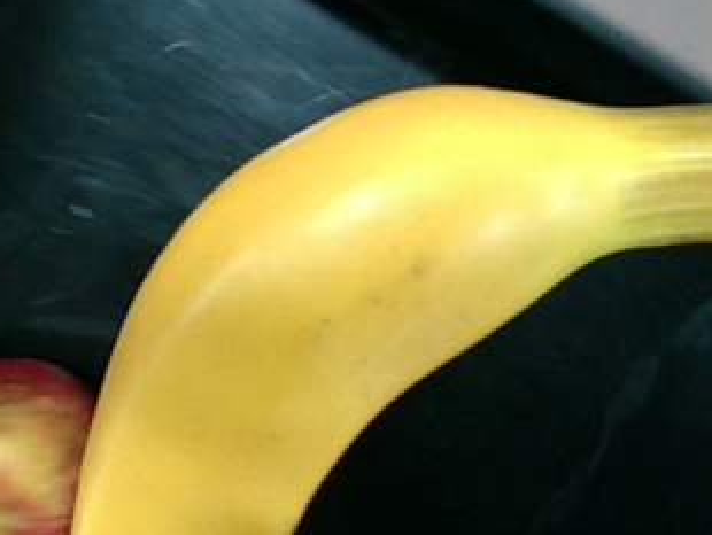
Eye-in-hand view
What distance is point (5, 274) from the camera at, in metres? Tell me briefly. In this image, the depth of point (5, 274) is roughly 0.30 m.
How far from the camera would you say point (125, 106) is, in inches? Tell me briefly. Relative to the camera, point (125, 106) sits at a depth of 11 in.
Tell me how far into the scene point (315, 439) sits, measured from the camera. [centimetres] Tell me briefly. Point (315, 439) has a depth from the camera of 12 cm.
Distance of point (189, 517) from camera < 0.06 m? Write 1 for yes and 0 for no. 0
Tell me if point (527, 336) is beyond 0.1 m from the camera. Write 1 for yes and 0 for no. 1
